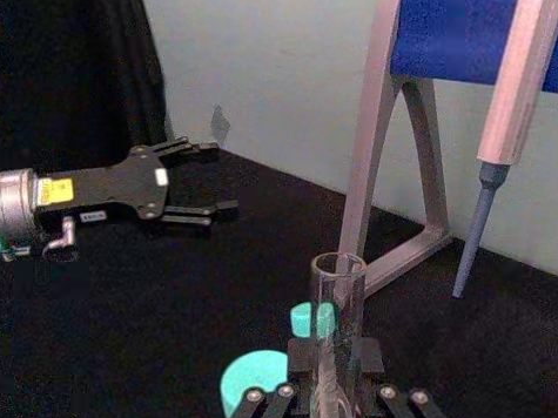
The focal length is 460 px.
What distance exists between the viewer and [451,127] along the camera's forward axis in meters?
0.473

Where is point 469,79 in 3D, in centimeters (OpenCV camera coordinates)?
(13.1, -8.9, 30.8)

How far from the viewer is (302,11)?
58.7cm

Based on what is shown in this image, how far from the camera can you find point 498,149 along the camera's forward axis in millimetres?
267

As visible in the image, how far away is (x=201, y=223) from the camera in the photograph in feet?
1.178

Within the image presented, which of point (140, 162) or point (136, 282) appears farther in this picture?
point (136, 282)

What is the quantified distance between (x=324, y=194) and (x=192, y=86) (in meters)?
0.388

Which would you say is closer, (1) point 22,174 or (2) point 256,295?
(1) point 22,174

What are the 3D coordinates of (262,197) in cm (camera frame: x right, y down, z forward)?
(-2.2, -1.6, 65.2)

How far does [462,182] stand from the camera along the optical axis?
1.588 ft

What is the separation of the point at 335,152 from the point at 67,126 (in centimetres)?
58.0

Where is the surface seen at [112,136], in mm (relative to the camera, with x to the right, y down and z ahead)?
(-347, -152, 992)

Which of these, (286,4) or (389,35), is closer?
(389,35)

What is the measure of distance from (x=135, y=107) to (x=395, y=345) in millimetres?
770

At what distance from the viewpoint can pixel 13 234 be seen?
352 mm

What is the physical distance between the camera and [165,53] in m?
0.915

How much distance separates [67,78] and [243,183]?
455mm

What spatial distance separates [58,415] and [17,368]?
0.077 metres

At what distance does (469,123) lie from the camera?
0.455 metres

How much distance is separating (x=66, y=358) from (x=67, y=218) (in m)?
0.124

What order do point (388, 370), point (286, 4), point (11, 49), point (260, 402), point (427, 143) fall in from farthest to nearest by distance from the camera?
1. point (11, 49)
2. point (286, 4)
3. point (427, 143)
4. point (388, 370)
5. point (260, 402)

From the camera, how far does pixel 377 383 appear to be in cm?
14.3

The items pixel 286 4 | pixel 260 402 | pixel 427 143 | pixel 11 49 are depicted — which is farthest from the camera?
pixel 11 49
